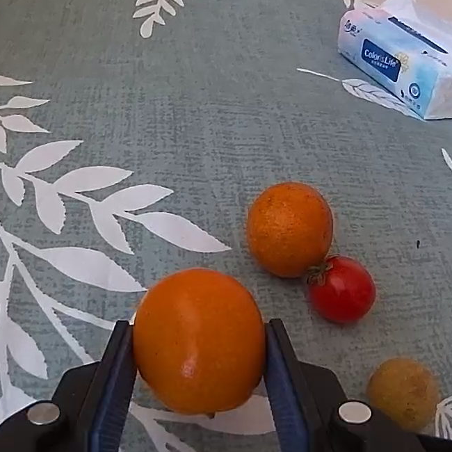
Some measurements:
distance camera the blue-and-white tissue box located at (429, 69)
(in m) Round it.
About 0.28 m from the camera.

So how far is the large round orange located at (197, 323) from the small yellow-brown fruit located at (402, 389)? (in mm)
Around 78 mm, point to point.

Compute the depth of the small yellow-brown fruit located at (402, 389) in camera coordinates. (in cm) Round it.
12 cm from the camera.

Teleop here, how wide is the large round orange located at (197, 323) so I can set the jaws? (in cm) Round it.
Something like 3 cm.

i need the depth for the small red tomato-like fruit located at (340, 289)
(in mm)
Maybe 156 mm.

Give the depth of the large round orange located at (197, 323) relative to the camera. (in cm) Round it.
About 10 cm from the camera.

